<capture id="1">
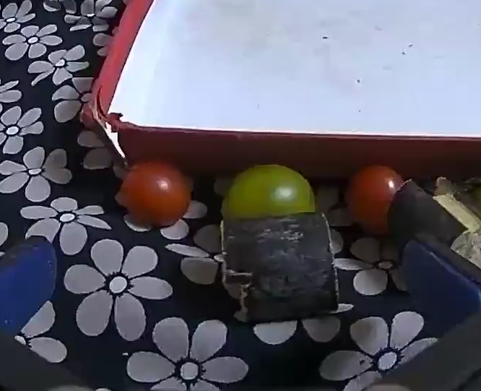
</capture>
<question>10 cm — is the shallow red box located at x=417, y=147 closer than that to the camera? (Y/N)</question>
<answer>N</answer>
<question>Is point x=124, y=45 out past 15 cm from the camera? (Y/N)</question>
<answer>Y</answer>
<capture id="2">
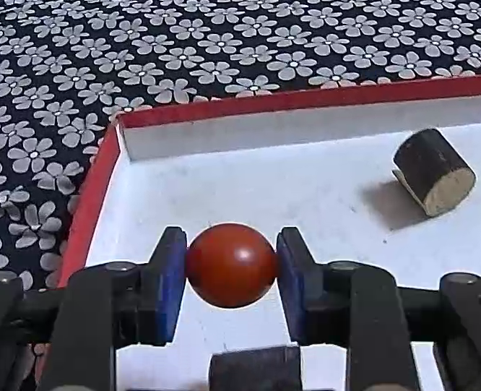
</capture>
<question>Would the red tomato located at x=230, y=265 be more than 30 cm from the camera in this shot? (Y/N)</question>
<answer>N</answer>
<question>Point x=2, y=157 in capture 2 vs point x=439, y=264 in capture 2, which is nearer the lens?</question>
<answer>Point x=439, y=264 in capture 2</answer>
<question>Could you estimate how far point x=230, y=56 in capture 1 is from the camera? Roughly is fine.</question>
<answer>29 cm</answer>
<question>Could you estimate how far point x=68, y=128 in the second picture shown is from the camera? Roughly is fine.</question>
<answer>38 cm</answer>
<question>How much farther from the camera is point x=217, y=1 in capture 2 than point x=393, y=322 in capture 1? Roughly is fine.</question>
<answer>36 cm</answer>
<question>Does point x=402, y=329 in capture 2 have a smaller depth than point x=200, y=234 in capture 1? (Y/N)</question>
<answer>Y</answer>
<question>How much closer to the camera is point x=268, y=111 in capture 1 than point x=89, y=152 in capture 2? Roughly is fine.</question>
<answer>9 cm</answer>
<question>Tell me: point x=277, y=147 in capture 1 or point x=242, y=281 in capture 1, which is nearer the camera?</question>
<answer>Point x=242, y=281 in capture 1</answer>
